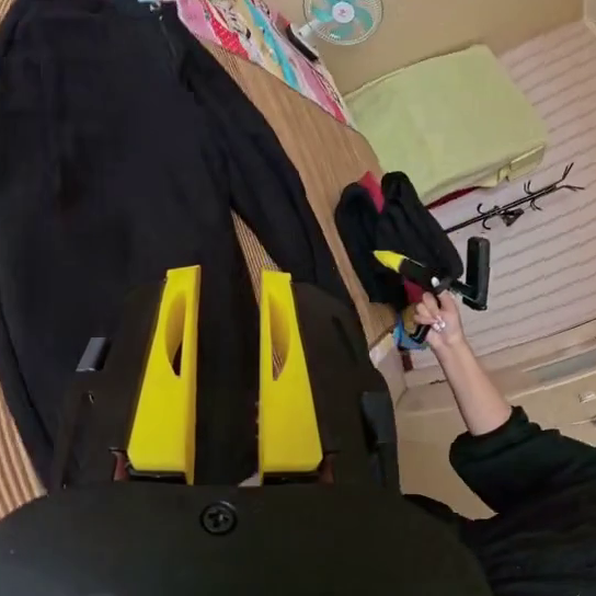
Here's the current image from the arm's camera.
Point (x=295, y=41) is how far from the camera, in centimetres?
99.1 cm
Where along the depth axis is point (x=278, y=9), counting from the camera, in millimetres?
1008 mm
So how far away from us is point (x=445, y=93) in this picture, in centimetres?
162.4 cm
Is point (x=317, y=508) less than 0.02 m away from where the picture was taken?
nope
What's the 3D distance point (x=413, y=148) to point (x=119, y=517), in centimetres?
211.6 cm
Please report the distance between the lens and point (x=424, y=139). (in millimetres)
1730 mm
